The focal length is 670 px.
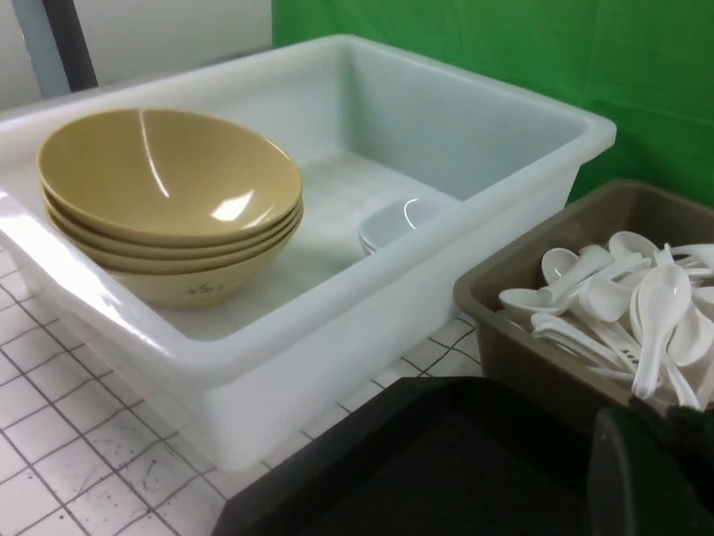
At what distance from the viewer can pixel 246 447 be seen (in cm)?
48.3

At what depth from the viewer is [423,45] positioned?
2.782ft

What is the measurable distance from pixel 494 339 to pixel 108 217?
0.38 meters

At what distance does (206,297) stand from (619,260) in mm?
374

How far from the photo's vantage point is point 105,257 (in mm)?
543

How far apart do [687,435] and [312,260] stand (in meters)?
0.63

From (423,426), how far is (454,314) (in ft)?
0.47

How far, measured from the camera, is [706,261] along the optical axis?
59.3 cm

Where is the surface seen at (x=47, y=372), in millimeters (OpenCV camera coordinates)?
(-256, 87, 580)

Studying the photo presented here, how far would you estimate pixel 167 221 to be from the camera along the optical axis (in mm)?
681

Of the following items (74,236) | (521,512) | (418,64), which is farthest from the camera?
(418,64)

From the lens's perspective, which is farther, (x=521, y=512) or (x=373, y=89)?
(x=373, y=89)

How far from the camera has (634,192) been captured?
682mm

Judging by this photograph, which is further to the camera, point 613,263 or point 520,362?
point 613,263

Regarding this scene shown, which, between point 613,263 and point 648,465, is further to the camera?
point 613,263

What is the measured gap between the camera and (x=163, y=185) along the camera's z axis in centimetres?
69.6

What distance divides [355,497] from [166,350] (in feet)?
0.59

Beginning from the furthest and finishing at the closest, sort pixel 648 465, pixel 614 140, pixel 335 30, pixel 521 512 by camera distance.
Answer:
1. pixel 335 30
2. pixel 614 140
3. pixel 521 512
4. pixel 648 465

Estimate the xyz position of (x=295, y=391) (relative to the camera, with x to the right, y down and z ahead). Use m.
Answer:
(-0.044, 0.089, 0.489)

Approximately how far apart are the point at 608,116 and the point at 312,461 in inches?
18.79

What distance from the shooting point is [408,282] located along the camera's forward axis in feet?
1.72

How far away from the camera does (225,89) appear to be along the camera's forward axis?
778 millimetres

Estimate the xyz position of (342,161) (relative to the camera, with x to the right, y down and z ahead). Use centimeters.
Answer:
(-1.9, -14.4, 91.4)
